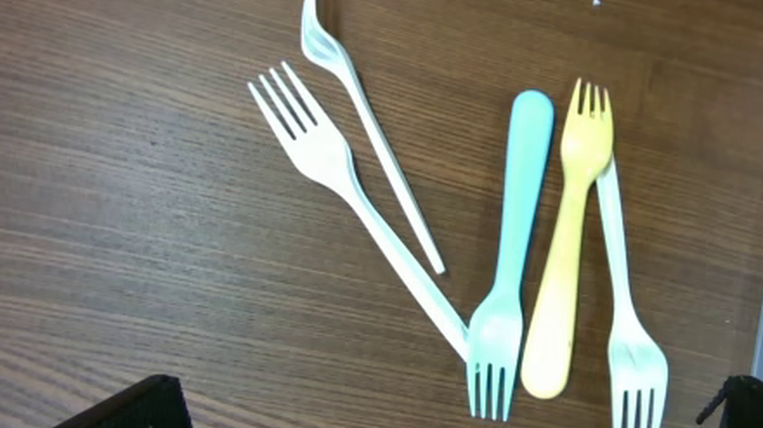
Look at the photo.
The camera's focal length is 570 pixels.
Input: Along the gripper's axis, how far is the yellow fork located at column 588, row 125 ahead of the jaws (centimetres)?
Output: 20.1 cm.
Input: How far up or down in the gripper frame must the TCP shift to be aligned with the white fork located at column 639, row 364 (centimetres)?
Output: Down 11.0 cm.
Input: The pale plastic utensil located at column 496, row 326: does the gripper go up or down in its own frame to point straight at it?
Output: Down.
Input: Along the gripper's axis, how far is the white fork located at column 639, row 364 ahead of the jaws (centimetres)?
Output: 13.2 cm.
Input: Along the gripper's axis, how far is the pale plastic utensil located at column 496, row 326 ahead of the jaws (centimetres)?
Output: 13.8 cm.
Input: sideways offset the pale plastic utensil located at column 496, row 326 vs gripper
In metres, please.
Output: Right 0.019 m.
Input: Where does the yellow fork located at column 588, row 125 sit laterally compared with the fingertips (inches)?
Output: Right 2.6 in.
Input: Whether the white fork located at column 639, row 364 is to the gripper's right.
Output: Yes.
